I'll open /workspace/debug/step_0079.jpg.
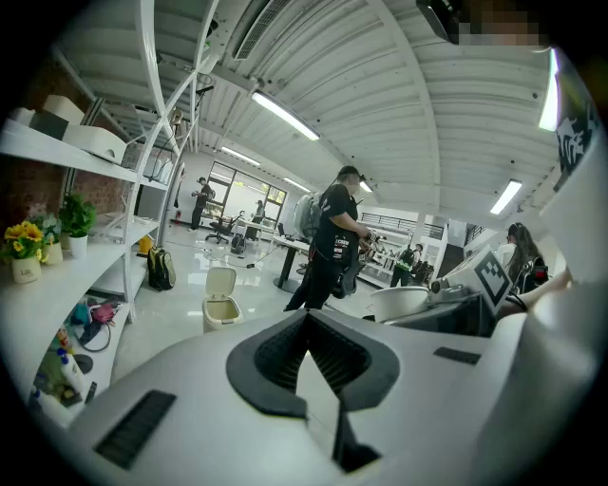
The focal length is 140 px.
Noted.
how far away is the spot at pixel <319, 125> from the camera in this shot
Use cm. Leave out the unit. 220
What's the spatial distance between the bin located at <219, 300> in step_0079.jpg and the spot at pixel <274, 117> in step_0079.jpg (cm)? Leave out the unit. 310
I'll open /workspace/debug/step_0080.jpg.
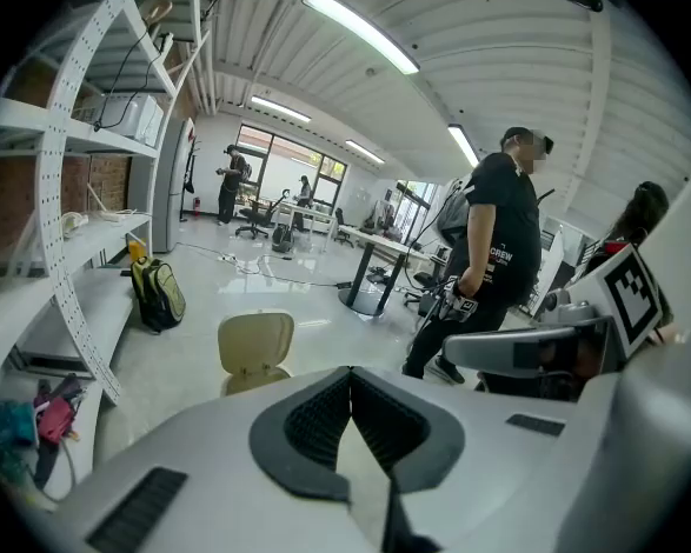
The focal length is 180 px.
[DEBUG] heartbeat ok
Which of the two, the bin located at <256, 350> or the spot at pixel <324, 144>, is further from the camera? spot at pixel <324, 144>
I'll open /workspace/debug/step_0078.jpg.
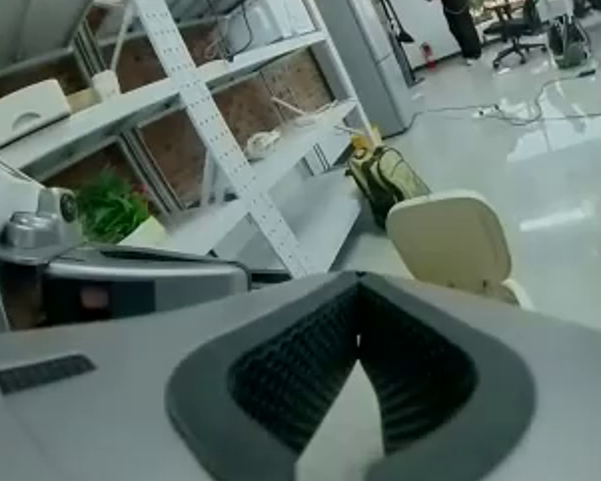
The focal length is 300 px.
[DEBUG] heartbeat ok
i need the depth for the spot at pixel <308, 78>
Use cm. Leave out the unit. 227
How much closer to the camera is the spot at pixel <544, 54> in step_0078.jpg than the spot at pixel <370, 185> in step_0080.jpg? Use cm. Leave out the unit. 344
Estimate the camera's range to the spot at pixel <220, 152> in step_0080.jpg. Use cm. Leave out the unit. 325
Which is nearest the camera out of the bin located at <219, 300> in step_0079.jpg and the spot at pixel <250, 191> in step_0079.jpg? bin located at <219, 300> in step_0079.jpg
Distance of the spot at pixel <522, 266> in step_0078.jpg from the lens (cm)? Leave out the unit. 89
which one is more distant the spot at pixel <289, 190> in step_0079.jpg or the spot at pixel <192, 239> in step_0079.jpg spot at pixel <289, 190> in step_0079.jpg
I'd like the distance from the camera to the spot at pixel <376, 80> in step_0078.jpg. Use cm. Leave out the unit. 215
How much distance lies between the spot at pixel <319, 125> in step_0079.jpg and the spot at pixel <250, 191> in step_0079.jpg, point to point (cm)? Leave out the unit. 348
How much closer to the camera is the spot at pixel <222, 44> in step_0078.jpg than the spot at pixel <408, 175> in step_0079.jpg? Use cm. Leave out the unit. 135
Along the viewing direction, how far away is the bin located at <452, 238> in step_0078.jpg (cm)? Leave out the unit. 46
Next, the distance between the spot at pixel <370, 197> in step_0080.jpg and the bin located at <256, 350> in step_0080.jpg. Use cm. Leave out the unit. 599
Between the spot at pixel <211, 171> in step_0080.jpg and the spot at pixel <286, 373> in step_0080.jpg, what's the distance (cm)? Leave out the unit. 501
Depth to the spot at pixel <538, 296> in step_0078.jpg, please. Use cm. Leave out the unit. 79
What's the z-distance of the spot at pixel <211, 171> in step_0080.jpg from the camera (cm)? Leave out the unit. 331
